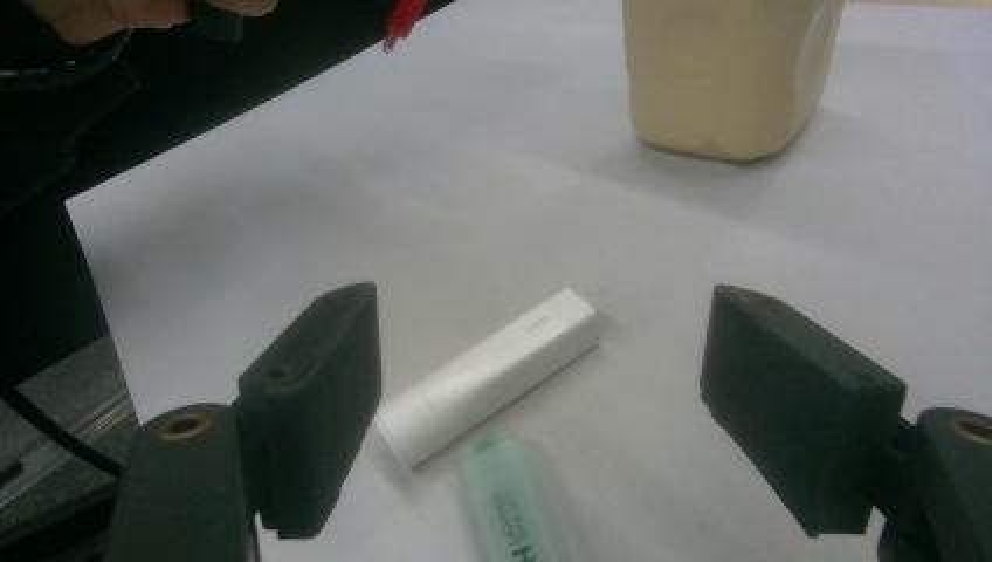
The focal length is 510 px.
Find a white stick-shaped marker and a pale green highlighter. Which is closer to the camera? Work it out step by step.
White stick-shaped marker: pixel (492, 361), depth ≈ 18.3 cm
Pale green highlighter: pixel (508, 509), depth ≈ 15.0 cm
Compare the depths: 15.0 < 18.3
Closer to the camera: pale green highlighter
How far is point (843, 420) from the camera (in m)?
0.067
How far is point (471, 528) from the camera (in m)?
0.164
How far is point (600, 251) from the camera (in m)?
0.241
